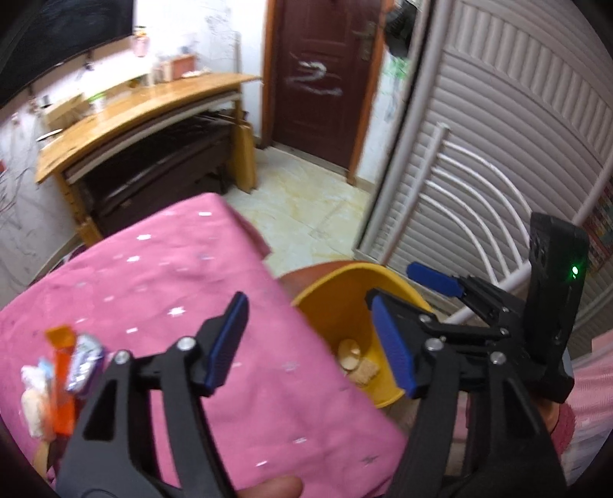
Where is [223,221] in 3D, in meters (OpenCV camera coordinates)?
(-0.108, -0.026, 0.279)

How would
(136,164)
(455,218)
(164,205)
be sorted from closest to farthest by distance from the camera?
1. (455,218)
2. (136,164)
3. (164,205)

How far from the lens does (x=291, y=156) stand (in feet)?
6.121

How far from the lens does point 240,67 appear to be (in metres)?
1.499

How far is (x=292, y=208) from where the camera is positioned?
4.721 ft

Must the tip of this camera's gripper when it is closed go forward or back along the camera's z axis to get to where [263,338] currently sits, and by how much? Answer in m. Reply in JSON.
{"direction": "forward", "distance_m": 0.063}

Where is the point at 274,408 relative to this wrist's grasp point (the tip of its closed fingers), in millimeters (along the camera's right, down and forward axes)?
(-28, 98, 22)

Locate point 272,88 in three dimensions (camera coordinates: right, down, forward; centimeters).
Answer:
(-29.0, -119.3, 154.4)

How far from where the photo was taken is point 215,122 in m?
1.129

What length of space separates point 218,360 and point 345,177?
69.54 inches

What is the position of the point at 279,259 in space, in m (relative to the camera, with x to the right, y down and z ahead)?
(-0.157, 0.087, 1.184)

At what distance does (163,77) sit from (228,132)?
635 millimetres

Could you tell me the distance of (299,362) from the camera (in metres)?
0.181

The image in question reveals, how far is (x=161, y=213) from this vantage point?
0.897 feet

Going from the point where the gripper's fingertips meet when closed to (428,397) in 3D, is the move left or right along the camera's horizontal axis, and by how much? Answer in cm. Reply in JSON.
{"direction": "right", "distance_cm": 3.4}

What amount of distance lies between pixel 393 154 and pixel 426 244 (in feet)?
1.291

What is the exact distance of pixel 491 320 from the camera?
142mm

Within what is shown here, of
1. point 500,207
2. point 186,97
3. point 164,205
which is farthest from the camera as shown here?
point 164,205

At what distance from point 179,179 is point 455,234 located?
4.089 feet

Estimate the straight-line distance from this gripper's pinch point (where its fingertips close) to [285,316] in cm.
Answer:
9.0

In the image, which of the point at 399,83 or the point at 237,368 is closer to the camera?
the point at 237,368

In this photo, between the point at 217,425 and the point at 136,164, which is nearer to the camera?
the point at 217,425

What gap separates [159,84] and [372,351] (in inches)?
66.95

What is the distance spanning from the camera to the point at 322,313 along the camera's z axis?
448 mm

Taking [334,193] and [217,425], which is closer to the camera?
[217,425]

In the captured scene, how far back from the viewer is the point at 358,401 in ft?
0.530

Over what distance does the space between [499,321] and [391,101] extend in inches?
54.26
